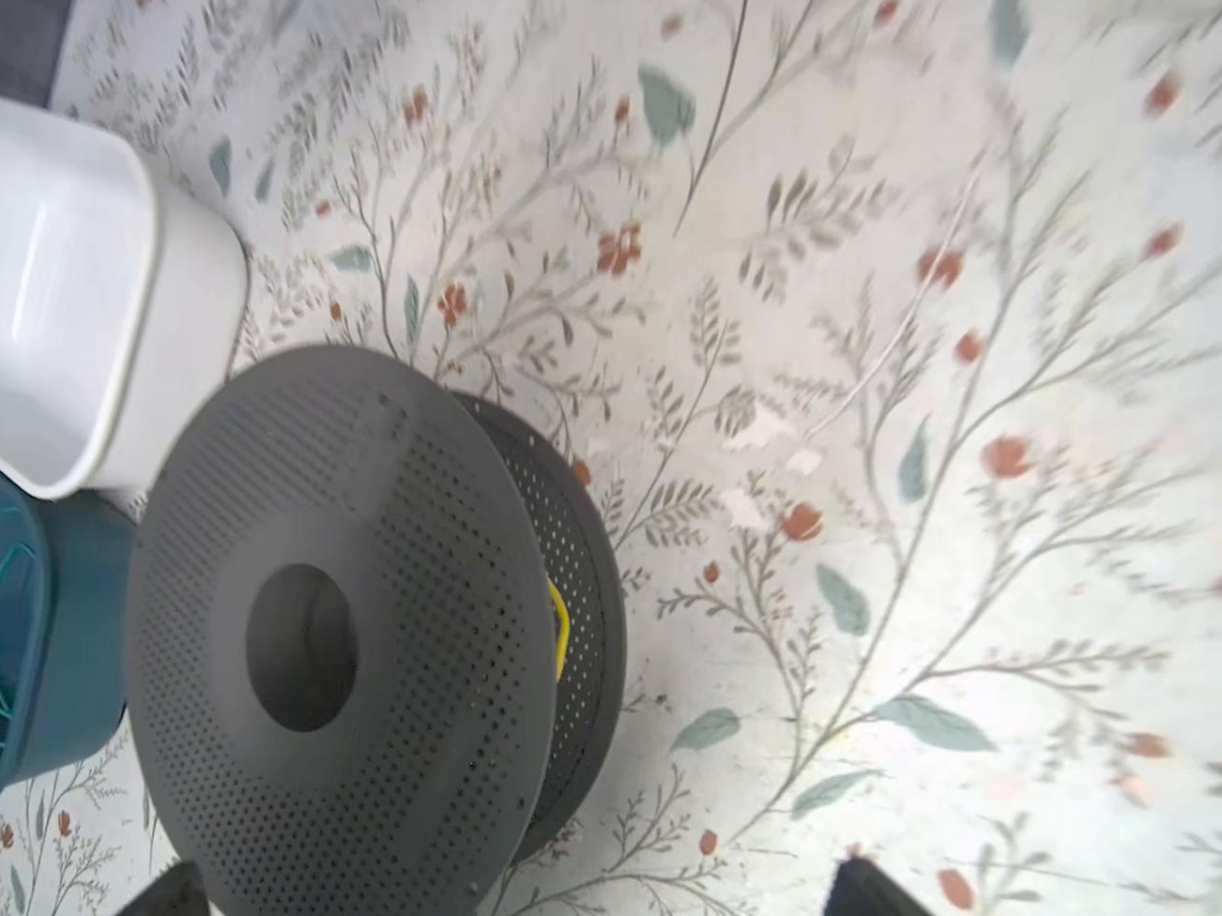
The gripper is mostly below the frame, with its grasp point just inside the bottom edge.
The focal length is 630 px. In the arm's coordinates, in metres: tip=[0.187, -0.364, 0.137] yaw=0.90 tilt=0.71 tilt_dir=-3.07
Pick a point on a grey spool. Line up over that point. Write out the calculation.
Grey spool: pixel (338, 585)
Where the gripper would land: (718, 706)
Gap right in the image ≈ -0.111 m
Gap up in the image ≈ 0.040 m
Image right, in the arm's axes = (cos(yaw), sin(yaw)) = (cos(0.90), sin(0.90)) = (0.622, 0.783)
Image up, in the arm's axes = (-sin(yaw), cos(yaw)) = (-0.783, 0.622)
Move = gap right · image right + gap up · image up = -0.111 · (0.622, 0.783) + 0.040 · (-0.783, 0.622) = (-0.100, -0.062) m
New position = tip + move = (0.187, -0.364) + (-0.100, -0.062) = (0.087, -0.426) m
Length of the move = √((-0.100)² + (-0.062)²) = 0.118 m
Lined up before moving (within 0.02 m)? 0.118 ≥ 0.02, so no
